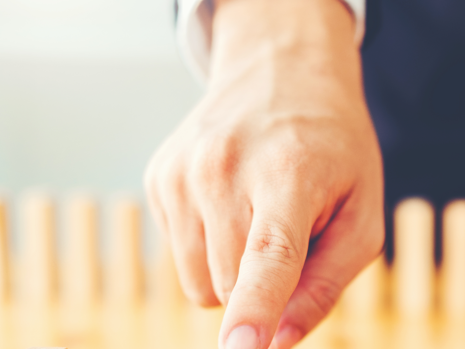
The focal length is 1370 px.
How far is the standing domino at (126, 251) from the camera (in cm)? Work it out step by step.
Edges: (126, 199), (126, 305)
Actual size ≈ 8.1 cm
Size in pixels = 305 - 199 = 106 px
Distance = focal length · actual size / size in pixels = 1370 · 8.1 / 106 = 104.7 cm
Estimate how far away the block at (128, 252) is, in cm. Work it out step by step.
Edges: (126, 199), (125, 305)
Actual size ≈ 8.1 cm
Size in pixels = √((126 - 125)² + (305 - 199)²) = 106 px
Distance = focal length · actual size / size in pixels = 1370 · 8.1 / 106 = 104.7 cm
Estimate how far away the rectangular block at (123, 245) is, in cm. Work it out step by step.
Edges: (126, 199), (125, 305)
Actual size ≈ 8.1 cm
Size in pixels = √((126 - 125)² + (305 - 199)²) = 106 px
Distance = focal length · actual size / size in pixels = 1370 · 8.1 / 106 = 104.7 cm
